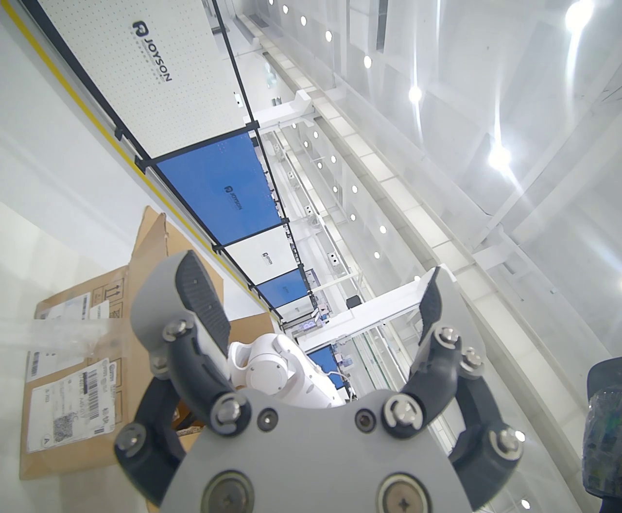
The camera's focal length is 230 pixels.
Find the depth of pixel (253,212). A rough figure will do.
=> 10 feet
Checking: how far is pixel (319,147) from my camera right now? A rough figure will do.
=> 40 feet
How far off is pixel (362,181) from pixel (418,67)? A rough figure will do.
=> 15 feet
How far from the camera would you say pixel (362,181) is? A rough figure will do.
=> 35 feet
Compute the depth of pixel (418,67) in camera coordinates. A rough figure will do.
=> 26 feet
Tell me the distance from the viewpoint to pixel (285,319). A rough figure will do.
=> 22 feet
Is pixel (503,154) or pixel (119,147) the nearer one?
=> pixel (119,147)
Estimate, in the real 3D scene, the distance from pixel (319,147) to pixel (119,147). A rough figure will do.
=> 38 feet
